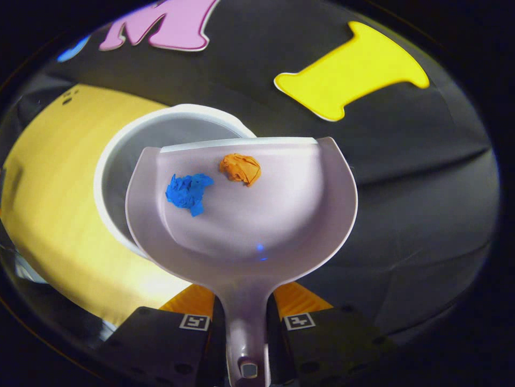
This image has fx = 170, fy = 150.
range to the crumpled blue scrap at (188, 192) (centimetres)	15
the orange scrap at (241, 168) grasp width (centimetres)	4
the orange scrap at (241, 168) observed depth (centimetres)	15
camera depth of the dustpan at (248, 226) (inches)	6
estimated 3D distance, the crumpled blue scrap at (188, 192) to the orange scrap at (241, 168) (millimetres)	54
